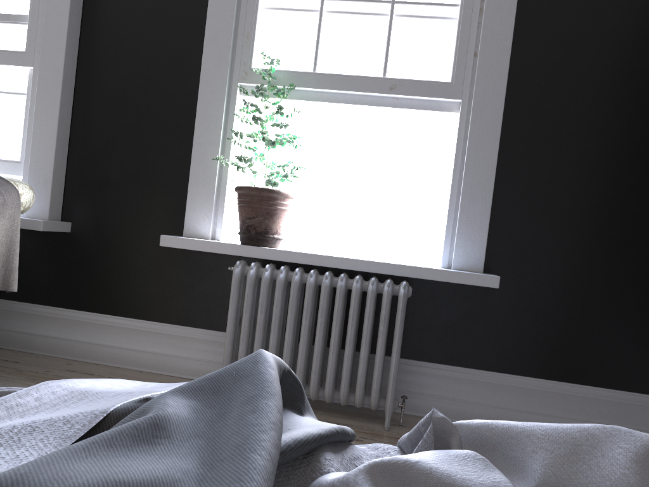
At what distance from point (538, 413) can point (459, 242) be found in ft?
3.66

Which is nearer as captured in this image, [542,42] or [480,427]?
[480,427]

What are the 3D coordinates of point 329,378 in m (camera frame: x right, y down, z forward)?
(0.03, 0.69, 3.14)

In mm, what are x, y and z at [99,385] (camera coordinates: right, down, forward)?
(-411, 238, 1024)

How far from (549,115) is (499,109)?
0.34m

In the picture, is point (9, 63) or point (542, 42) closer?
point (542, 42)

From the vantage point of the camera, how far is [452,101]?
10.9 ft

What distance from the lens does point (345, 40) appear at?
11.2 ft

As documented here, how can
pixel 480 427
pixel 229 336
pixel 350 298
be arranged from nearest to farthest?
1. pixel 480 427
2. pixel 229 336
3. pixel 350 298

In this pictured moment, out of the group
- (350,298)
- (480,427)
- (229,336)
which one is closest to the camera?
(480,427)

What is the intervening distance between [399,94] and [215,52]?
117 centimetres

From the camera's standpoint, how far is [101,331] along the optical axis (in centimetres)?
375

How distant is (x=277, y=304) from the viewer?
3.18 metres

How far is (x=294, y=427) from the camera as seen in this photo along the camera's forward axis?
88 cm

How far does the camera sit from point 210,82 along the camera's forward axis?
3.48m

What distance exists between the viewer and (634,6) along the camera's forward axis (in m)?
3.23

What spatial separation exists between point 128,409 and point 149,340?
303 cm

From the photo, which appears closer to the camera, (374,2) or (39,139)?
(374,2)

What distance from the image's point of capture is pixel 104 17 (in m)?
3.74

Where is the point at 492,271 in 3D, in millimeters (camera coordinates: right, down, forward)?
(1006, 98, 3373)

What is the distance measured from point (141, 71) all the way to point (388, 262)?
2.06m

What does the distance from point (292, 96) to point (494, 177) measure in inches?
52.0

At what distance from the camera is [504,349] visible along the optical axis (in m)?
3.37
